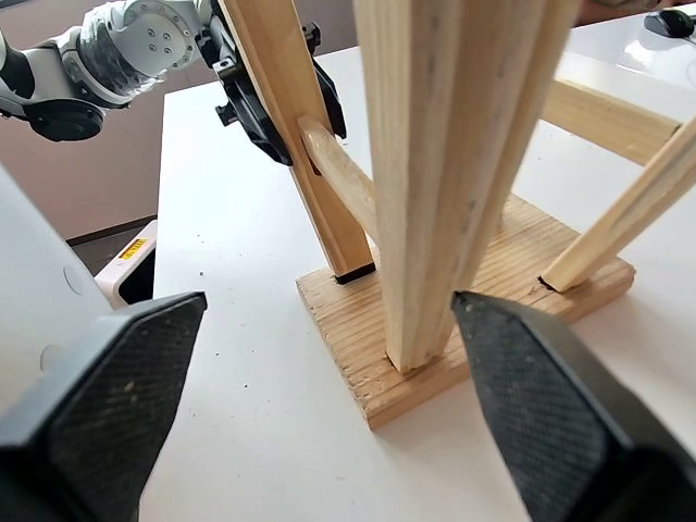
Operator: What is the distance between the camera and the spot at (669, 148)?
Robot: approx. 6.0 inches
Operator: Find the distance between the spot at (680, 188) and the camera.
Robot: approx. 6.3 inches
Operator: Tell me the distance from the camera to the spot at (412, 498).
Robot: approx. 7.4 inches
Operator: Between the spot at (588, 289) and the spot at (70, 132), what's closest to the camera?
Robot: the spot at (588, 289)
